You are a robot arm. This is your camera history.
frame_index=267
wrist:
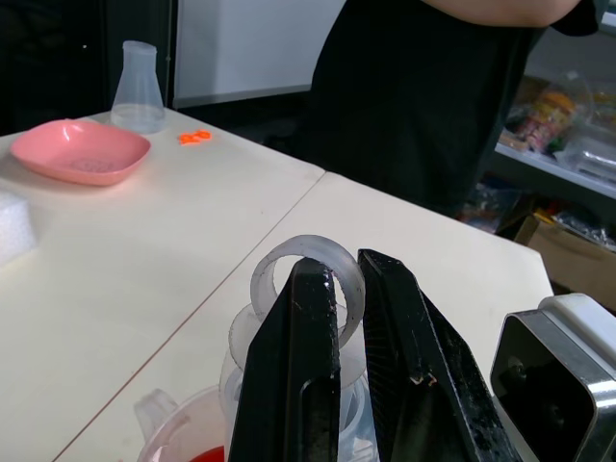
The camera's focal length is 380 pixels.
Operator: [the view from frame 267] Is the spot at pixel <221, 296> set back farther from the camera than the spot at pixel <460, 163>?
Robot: No
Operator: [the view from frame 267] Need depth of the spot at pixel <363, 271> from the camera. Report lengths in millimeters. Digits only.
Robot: 91
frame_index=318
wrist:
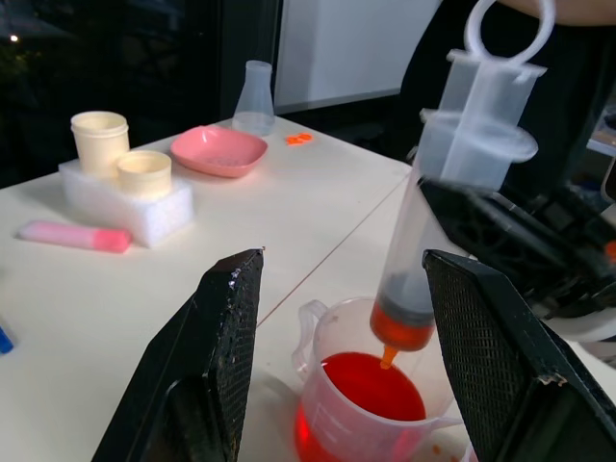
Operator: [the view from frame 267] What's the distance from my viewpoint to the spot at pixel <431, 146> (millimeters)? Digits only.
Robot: 705
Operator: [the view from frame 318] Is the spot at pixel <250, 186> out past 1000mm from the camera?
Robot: No
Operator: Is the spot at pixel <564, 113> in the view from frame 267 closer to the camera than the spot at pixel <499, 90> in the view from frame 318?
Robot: No
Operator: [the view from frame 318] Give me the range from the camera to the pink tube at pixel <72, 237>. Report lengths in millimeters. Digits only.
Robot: 417
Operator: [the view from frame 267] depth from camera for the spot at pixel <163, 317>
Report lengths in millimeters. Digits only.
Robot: 335
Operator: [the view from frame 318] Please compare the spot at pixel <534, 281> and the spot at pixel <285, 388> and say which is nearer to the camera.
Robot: spot at pixel <534, 281>
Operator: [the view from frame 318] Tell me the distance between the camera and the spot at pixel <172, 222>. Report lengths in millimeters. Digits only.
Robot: 453
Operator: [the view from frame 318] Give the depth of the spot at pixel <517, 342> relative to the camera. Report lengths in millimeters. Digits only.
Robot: 63
